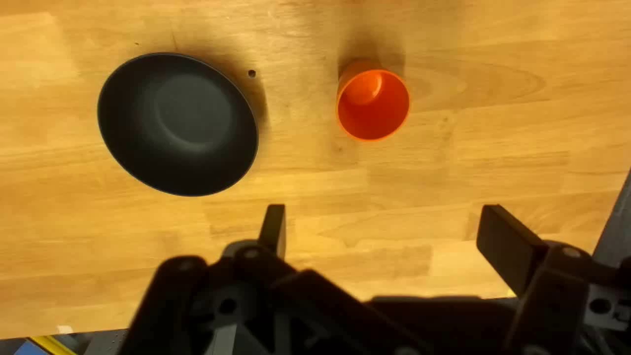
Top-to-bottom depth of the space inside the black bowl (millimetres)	59
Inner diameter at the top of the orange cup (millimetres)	71
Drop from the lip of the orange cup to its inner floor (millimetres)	78
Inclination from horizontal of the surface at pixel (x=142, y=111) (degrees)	50
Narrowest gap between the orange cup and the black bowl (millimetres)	94
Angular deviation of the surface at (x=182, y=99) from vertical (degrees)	89
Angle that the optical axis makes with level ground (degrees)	58
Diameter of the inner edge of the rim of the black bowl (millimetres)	153
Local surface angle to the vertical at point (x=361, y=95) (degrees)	83
